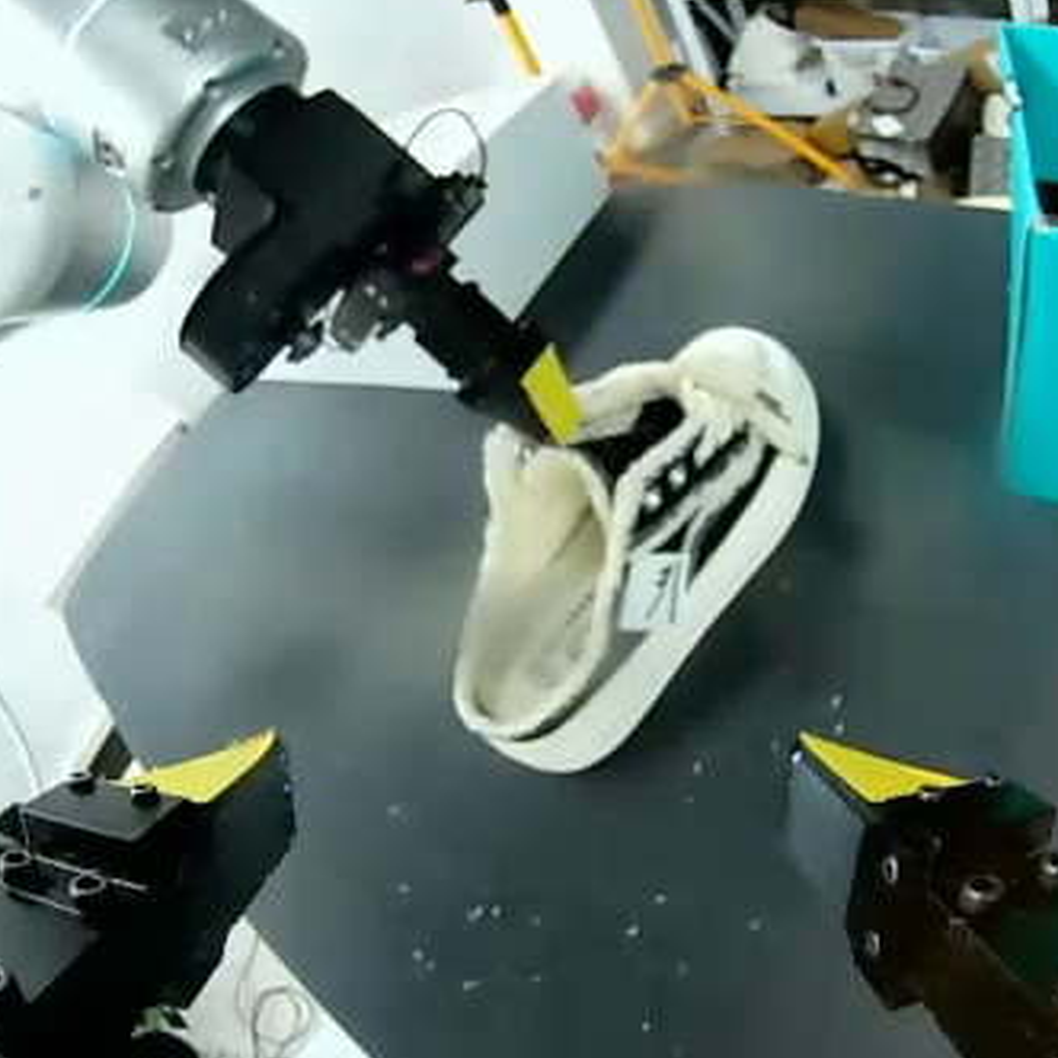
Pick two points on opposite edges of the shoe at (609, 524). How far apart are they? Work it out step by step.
Actual size ≈ 13.6 cm
Edges: (489, 430), (723, 613)
Size in pixels = √((723 - 489)² + (613 - 430)²) = 297 px
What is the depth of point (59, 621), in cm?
136.7
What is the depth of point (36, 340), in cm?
116.9
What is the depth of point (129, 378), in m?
1.377
